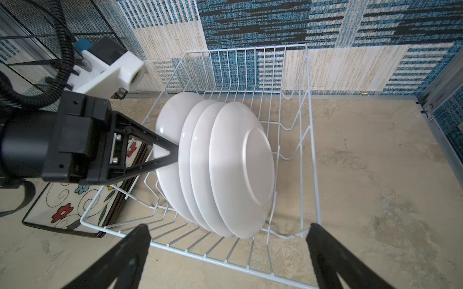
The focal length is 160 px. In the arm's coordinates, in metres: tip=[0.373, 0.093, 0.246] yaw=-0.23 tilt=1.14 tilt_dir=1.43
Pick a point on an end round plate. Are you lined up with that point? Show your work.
End round plate: at (167, 120)
Going straight down, the gripper lands at: (253, 266)
Gap right in the picture ≈ -0.087 m
Gap up in the picture ≈ 0.130 m
Picture right, in the arm's axes = (cos(yaw), sin(yaw)) = (cos(-0.23), sin(-0.23)) = (0.974, -0.228)
Picture up, in the arm's axes = (-sin(yaw), cos(yaw)) = (0.228, 0.974)
Move = gap right × picture right + gap up × picture up = -0.087 × (0.974, -0.228) + 0.130 × (0.228, 0.974) = (-0.055, 0.146) m
New position = tip + move = (0.373, 0.093) + (-0.055, 0.146) = (0.318, 0.239) m
Distance to move = √((-0.055)² + 0.146²) = 0.156 m
Lined up (within 0.02 m)? 0.156 ≥ 0.02, so no
